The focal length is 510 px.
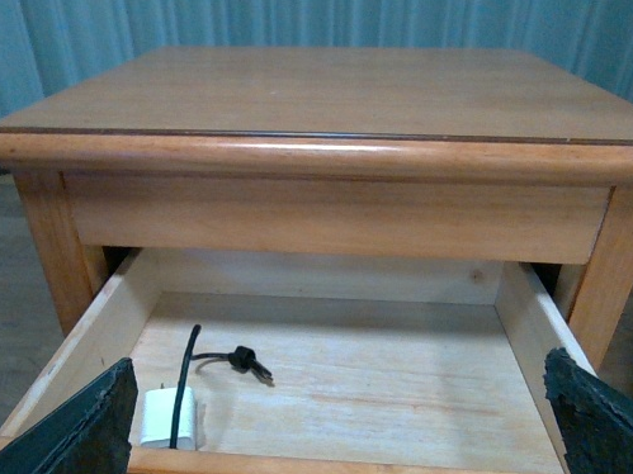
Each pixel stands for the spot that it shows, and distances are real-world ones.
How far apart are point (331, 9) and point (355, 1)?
2.20 inches

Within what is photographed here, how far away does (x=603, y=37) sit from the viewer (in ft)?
3.896

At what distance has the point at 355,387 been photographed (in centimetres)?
40.4

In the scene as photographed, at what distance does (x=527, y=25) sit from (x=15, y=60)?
1.231m

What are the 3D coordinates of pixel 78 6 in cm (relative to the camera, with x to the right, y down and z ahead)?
(-56.3, -54.4, 118.1)

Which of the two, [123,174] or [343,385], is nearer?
[123,174]

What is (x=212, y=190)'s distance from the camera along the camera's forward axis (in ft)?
1.144

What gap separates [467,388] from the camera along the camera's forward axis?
1.329 ft

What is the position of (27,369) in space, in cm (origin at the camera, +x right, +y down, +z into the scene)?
(-48.4, 22.2, 80.9)

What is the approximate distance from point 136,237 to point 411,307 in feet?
0.881

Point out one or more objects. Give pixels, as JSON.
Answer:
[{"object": "charger", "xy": [163, 418]}]

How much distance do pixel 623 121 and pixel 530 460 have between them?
24.5cm

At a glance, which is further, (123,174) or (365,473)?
(123,174)

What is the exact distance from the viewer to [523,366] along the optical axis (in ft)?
1.374

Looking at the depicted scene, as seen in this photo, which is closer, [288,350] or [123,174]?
[123,174]

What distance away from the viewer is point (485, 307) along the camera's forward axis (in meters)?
0.499

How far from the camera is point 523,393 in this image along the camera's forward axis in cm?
40.0

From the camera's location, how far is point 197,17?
1182 millimetres
